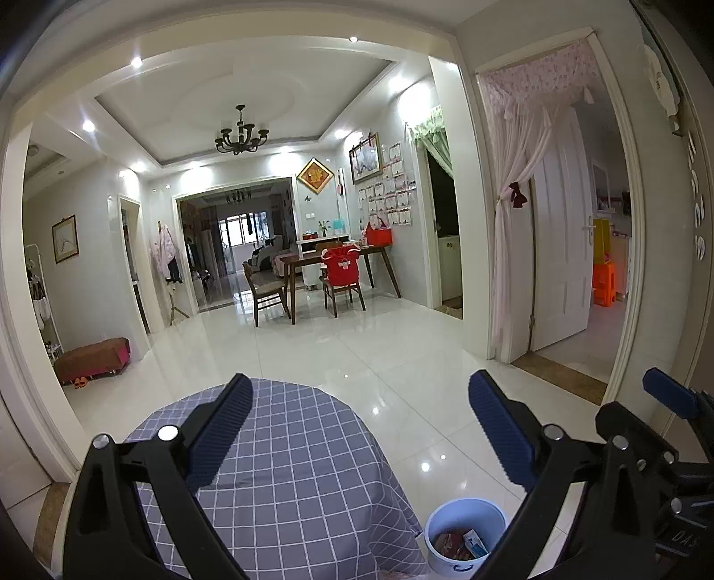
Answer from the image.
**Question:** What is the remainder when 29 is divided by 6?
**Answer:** The remainder when 29 is divided by 6 is 5.

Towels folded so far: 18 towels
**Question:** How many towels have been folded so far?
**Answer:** 18 towels

**Question:** Is it more than 0.44 m from the camera to the round table at [295, 482]? Reply YES or NO.
**Answer:** NO

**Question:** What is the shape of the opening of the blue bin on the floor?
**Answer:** Round

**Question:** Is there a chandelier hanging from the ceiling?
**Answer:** Yes, there is.

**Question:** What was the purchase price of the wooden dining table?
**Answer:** The price of the table cannot be determined from the photo.

